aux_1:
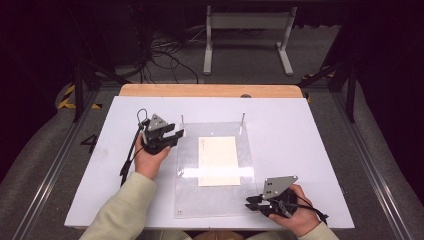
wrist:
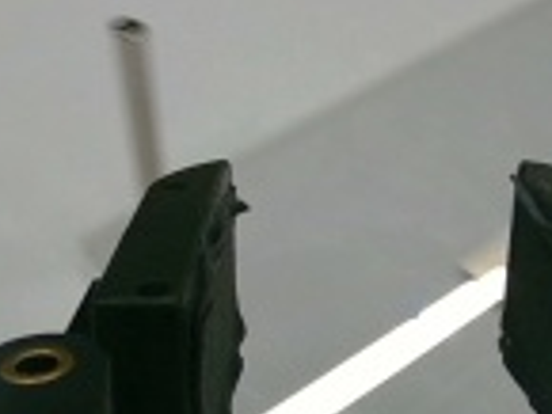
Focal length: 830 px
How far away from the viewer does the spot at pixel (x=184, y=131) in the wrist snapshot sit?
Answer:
9.5 inches.
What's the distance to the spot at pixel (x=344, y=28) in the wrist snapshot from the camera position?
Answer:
10.8 inches.
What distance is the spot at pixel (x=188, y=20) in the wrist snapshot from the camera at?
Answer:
10.9 inches.
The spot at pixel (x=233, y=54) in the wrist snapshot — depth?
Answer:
10.4 inches.
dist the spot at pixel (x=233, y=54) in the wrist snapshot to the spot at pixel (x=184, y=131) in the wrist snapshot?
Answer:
1.5 inches.
